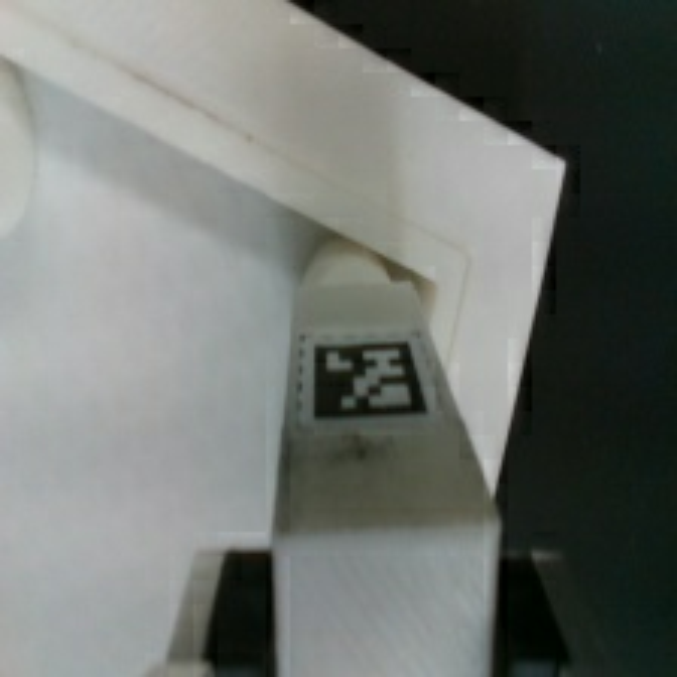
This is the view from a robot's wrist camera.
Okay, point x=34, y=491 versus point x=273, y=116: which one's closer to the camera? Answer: point x=273, y=116
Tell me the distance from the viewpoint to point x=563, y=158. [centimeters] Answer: 16 cm
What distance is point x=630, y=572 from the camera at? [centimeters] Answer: 18 cm
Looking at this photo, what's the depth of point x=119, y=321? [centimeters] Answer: 15 cm
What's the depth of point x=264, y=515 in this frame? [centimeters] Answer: 16 cm
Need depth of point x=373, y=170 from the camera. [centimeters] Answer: 12 cm
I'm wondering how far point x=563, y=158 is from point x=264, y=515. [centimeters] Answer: 12 cm
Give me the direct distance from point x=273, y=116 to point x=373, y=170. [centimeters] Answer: 3 cm
